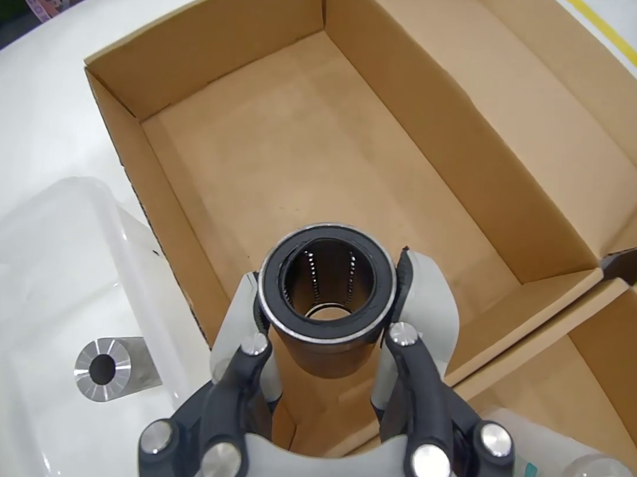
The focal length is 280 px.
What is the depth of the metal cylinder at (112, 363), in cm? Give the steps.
Physical size: about 3.6 cm
Endpoints: (104, 337), (122, 395)
Size in the image = sqrt((122 - 104)^2 + (395 - 337)^2) = 61 px
Distance from the camera = focal length * physical size / size in the image = 280 * 3.6 / 61 = 16.5 cm
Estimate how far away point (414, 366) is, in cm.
8.0
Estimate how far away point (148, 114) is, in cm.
25.0
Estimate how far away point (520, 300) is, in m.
0.179
